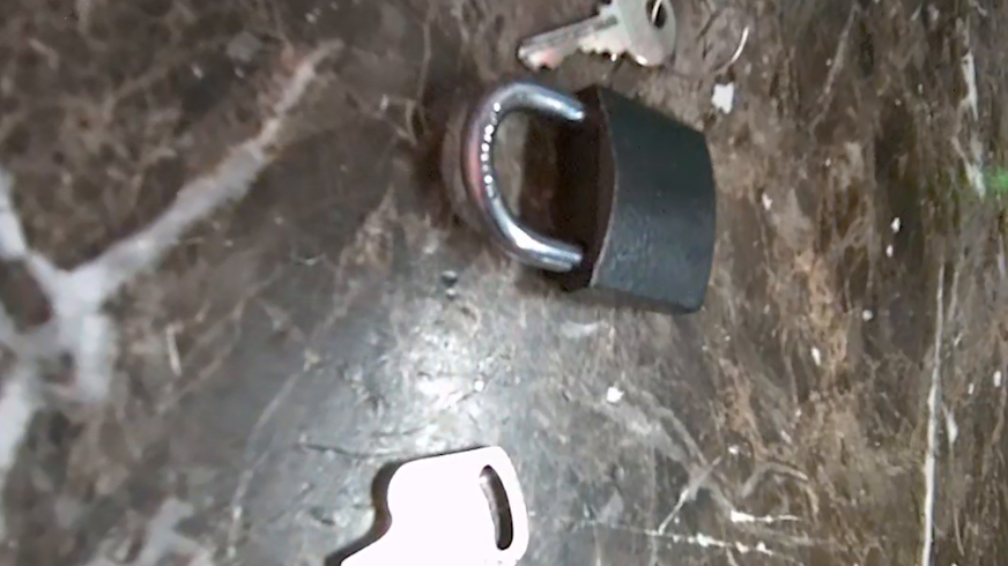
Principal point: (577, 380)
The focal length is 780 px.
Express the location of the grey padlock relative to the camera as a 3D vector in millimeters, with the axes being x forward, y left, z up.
(126, -13, 24)
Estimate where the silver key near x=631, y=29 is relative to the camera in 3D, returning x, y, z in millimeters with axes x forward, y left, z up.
(143, -13, 57)
